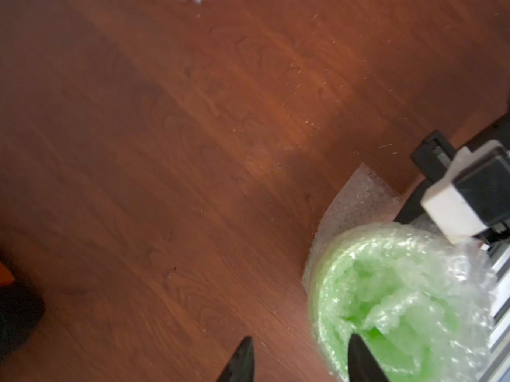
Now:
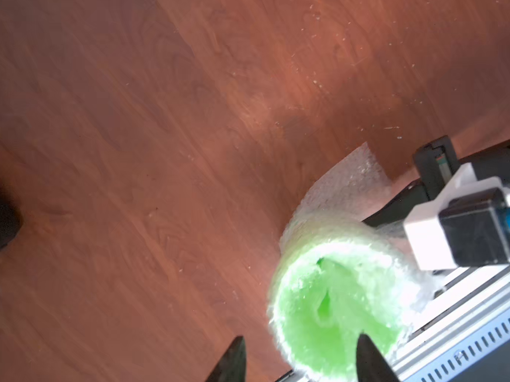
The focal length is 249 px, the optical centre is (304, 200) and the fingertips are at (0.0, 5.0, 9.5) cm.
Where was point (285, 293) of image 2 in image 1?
[326, 308]
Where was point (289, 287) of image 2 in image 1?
[329, 300]
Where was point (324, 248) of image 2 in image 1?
[356, 248]
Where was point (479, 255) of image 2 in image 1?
[504, 206]
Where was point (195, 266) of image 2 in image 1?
[218, 322]
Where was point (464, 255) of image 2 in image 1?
[489, 211]
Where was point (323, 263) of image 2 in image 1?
[358, 265]
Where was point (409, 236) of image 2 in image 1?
[431, 213]
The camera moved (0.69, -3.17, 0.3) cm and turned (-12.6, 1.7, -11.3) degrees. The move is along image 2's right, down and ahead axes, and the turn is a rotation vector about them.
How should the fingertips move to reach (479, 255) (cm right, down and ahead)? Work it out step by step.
Same point in image 1: (504, 206)
Lens distortion: small
Corrected for the turn = (504, 206) rotated by (12.6, -1.7, 11.3) degrees = (493, 190)
Parallax in y = 190 - 255 = -65 px
Pixels from centre = 190 - 200 = -10 px
Depth = (focal length × move down - pixels from centre × move ahead) / parallax = (249 × (-3.17) - (-10) × 0.3) / (-65) = (-789.33 - (-3)) / (-65) = -786.33 / (-65) = 12.1 cm
Right of the camera ≈ 8.6 cm
Down from the camera ≈ 2.5 cm
Offset = (right, down, depth) - fingertips = (8.6, 2.5, 12.1) - (0.0, 5.0, 9.5) = (8.6, -2.5, 2.6) cm
If I closed now, would that point be between the fingertips? no
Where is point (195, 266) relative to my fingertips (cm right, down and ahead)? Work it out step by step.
Same point in image 1: (218, 322)
Lens distortion: small, but non-square pixels can throw off triangulation
Depth ≈ 31.9 cm
Right of the camera ≈ -14.0 cm
Down from the camera ≈ 7.8 cm
Offset = (right, down, depth) - fingertips = (-14.0, 7.8, 31.9) - (0.0, 5.0, 9.5) = (-14.0, 2.8, 22.4) cm
If I closed now, would that point be between the fingertips? no
